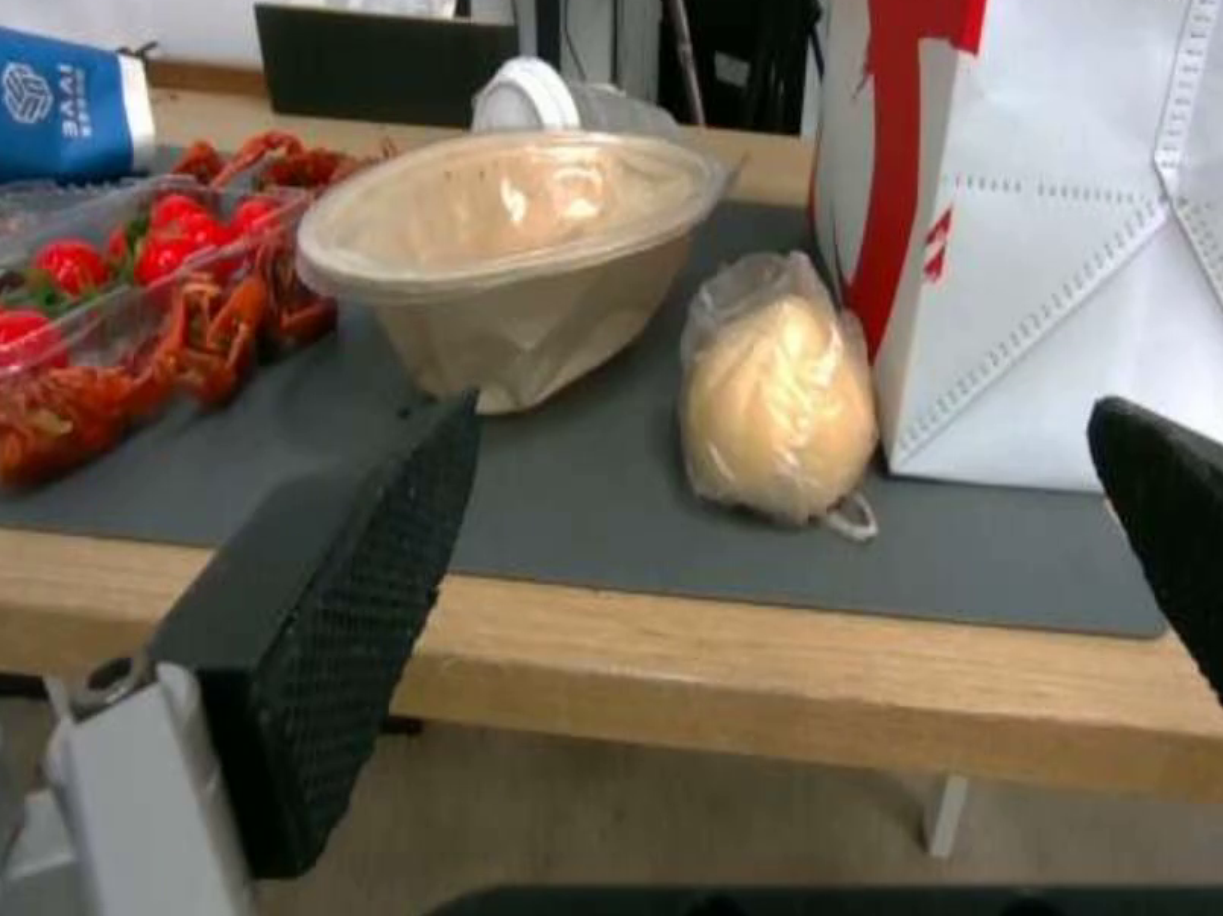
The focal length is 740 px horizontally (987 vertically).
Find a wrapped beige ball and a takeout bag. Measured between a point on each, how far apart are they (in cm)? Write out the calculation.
Wrapped beige ball: at (778, 398), depth ~ 26.8 cm
Takeout bag: at (1144, 134), depth ~ 25.6 cm
Gap in the image plane ~ 14.6 cm
Depth gap = 26.8 - 25.6 = 1.2 cm
Straight-line distance = sqrt(gap in the image plane**2 + depth gap**2) = sqrt(14.6**2 + 1.2**2) = 14.6 cm
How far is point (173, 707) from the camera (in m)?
0.068
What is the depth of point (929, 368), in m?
0.282
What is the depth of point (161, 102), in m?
0.741
